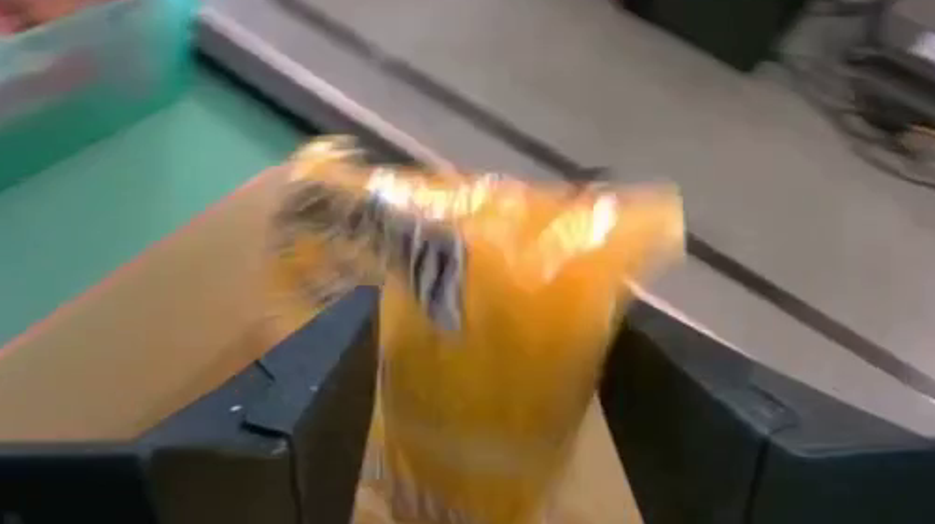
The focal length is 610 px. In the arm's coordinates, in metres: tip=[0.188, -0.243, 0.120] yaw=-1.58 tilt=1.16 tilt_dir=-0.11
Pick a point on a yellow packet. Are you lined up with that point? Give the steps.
Yellow packet: at (489, 347)
Spot straight below the gripper: (500, 323)
Offset right in the picture ≈ -0.008 m
Offset up in the picture ≈ -0.016 m
Picture right, in the arm's axes = (cos(yaw), sin(yaw)) = (cos(-1.58), sin(-1.58)) = (-0.009, -1.000)
Picture up, in the arm's axes = (-sin(yaw), cos(yaw)) = (1.000, -0.009)
Move = offset right · picture right + offset up · picture up = -0.008 · (-0.009, -1.000) + (-0.016) · (1.000, -0.009) = (-0.016, 0.008) m
New position = tip + move = (0.188, -0.243) + (-0.016, 0.008) = (0.172, -0.235) m
Length of the move = √((-0.016)² + 0.008²) = 0.018 m
Lined up (within 0.02 m)? 0.018 < 0.02, so yes
